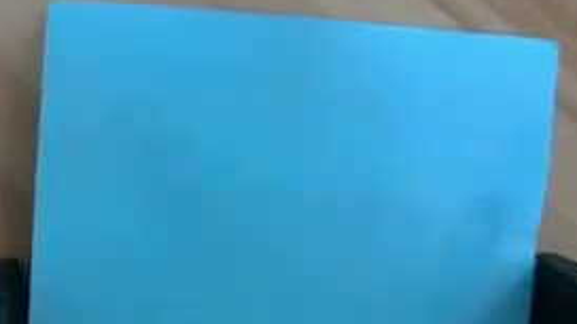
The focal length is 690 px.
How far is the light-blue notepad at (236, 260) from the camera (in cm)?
10.4
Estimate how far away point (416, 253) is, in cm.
10.3
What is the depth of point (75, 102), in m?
0.100
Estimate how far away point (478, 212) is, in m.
0.103
